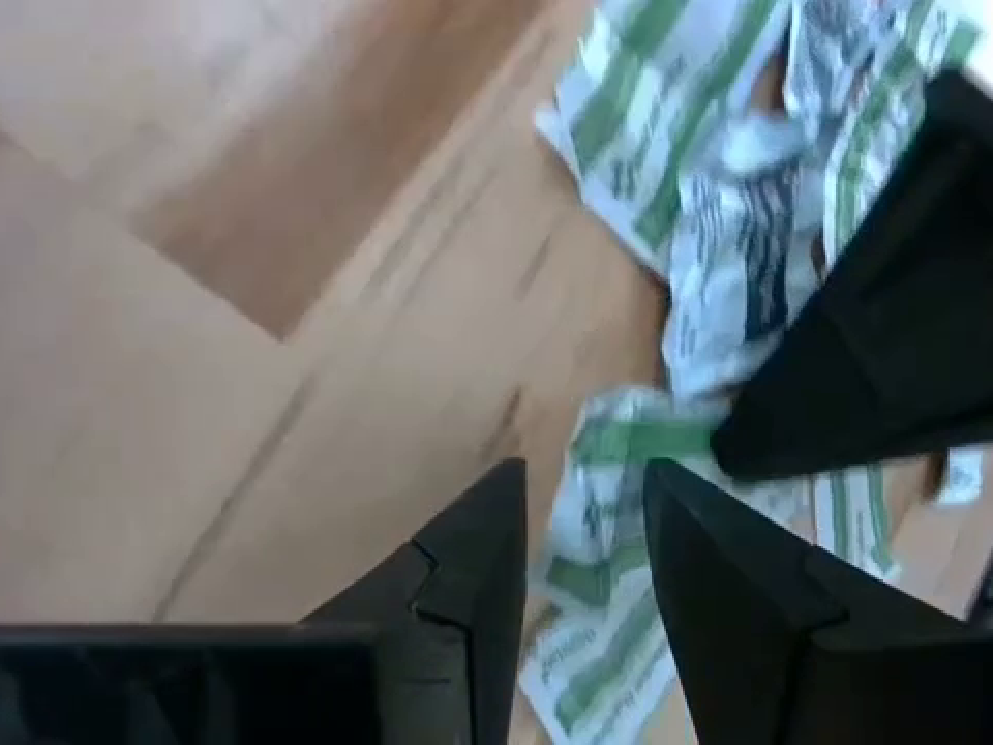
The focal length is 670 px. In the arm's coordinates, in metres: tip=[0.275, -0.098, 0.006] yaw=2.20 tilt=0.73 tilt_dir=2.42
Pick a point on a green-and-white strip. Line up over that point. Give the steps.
Green-and-white strip: at (613, 433)
Spot straight below the gripper: (558, 484)
Error right in the image: about 0.013 m
Error up in the image: about 0.007 m
Image right, in the arm's axes = (cos(yaw), sin(yaw)) = (cos(2.20), sin(2.20)) = (-0.589, 0.808)
Image up, in the arm's axes = (-sin(yaw), cos(yaw)) = (-0.808, -0.589)
Move = error right * image right + error up * image up = 0.013 * (-0.589, 0.808) + 0.007 * (-0.808, -0.589) = (-0.013, 0.006) m
Goal = tip + move = (0.275, -0.098) + (-0.013, 0.006) = (0.262, -0.092) m
Length of the move = sqrt((-0.013)^2 + 0.006^2) = 0.014 m
Already lined up (within 0.02 m)? 0.014 < 0.02, so yes
